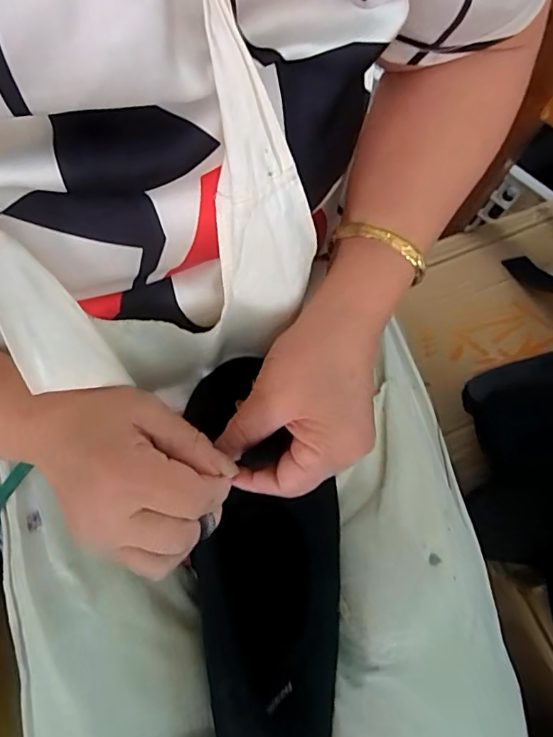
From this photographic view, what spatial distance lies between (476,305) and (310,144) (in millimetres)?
466

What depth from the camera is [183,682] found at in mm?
331

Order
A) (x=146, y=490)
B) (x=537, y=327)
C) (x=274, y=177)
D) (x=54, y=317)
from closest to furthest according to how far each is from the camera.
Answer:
(x=274, y=177) < (x=54, y=317) < (x=146, y=490) < (x=537, y=327)

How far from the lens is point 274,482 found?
28.7 centimetres

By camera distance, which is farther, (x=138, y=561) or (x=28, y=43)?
(x=138, y=561)

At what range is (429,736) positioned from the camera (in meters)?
0.317

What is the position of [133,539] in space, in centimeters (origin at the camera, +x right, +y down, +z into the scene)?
(-7.2, 8.5, 25.0)

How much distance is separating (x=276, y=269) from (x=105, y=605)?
9.88 inches

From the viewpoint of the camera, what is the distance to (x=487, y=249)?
631 mm

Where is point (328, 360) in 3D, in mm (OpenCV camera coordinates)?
(27, -5, 272)

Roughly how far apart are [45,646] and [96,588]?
0.143ft

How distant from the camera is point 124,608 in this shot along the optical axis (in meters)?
0.337

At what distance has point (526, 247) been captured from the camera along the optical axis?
62.2 centimetres

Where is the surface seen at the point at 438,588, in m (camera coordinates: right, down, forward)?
(0.100, 0.138, 0.338)

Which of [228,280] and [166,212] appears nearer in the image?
[166,212]

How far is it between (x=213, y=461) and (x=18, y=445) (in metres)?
0.109

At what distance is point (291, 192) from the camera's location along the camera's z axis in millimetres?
206

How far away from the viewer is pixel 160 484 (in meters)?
0.244

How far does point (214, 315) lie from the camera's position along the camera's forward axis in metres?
0.289

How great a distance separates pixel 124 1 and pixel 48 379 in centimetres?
16.1

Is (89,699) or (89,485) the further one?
(89,699)

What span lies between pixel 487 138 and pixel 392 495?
229 mm

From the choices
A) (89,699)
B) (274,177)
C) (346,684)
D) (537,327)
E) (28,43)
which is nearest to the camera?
(28,43)
